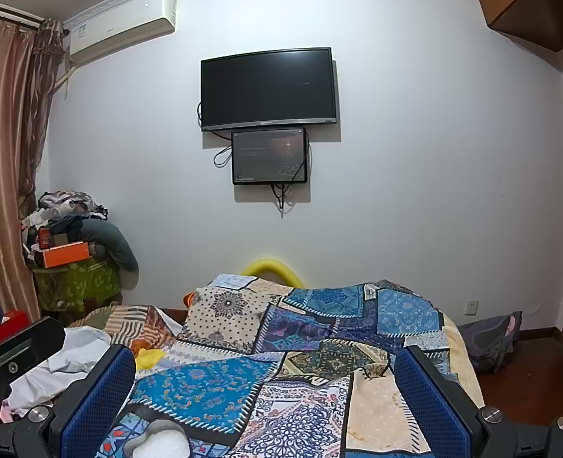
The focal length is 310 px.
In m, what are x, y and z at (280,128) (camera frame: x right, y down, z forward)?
(0.001, -0.530, 1.570)

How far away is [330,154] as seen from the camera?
5.280 feet

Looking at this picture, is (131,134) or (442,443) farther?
(131,134)

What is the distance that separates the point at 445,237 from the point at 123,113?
2.122 m

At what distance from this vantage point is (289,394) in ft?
1.568

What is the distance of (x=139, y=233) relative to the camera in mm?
1830

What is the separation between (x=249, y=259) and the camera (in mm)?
1757

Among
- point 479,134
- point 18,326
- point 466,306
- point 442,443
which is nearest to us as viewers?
point 442,443

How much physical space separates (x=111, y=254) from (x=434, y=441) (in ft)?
6.429

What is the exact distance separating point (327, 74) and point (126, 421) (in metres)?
1.662

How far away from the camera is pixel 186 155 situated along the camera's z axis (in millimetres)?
1724

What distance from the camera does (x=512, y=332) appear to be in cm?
125.5

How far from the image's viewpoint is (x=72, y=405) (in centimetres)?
6.6

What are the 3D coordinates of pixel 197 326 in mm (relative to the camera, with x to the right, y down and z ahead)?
(-236, 273, 819)

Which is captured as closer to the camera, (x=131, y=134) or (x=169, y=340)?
(x=169, y=340)

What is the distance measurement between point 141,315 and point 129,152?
44.35 inches

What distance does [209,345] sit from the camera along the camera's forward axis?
30.21 inches

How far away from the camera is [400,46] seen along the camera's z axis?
1.463m

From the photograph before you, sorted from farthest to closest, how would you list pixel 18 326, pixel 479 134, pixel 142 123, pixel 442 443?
pixel 142 123 > pixel 479 134 > pixel 18 326 > pixel 442 443

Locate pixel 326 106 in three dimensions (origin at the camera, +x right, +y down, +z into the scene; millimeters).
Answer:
(239, -640, 1513)

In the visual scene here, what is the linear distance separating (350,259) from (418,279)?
0.421 m

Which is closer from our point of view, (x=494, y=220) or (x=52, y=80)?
(x=494, y=220)

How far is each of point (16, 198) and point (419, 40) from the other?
271.6cm
